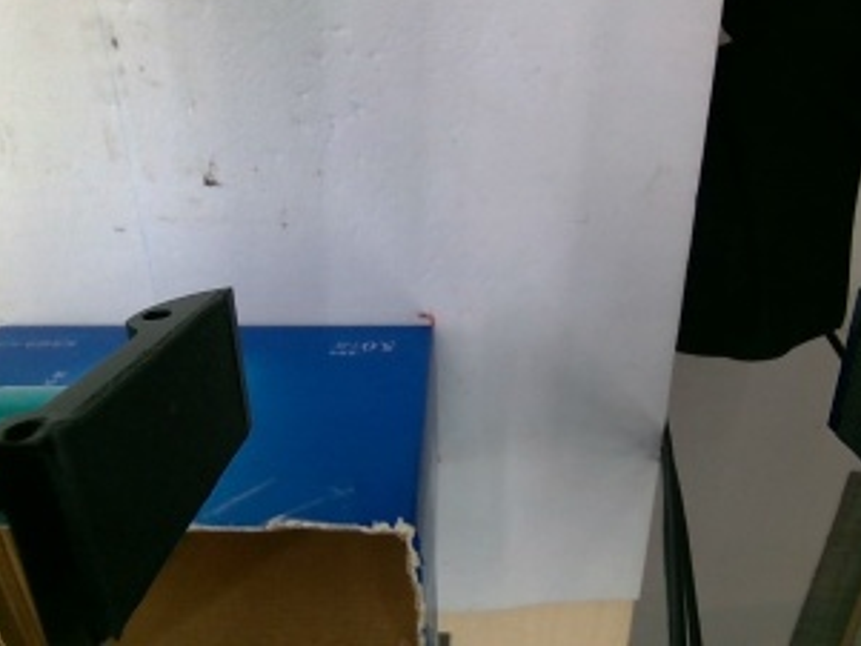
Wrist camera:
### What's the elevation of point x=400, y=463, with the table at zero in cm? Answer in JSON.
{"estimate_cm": 12.9}

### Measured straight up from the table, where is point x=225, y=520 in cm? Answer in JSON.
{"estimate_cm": 15.9}

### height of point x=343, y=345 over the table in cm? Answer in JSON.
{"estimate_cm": 2.8}

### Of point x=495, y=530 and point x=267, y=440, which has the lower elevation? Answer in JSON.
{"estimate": "point x=495, y=530"}

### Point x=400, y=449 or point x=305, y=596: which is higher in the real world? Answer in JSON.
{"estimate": "point x=305, y=596"}

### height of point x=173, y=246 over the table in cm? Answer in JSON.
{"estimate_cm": 0.0}

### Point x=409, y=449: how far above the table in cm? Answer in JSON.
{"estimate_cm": 12.1}

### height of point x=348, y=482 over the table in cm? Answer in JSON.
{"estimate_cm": 14.0}

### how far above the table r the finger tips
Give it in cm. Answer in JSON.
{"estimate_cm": 22.4}

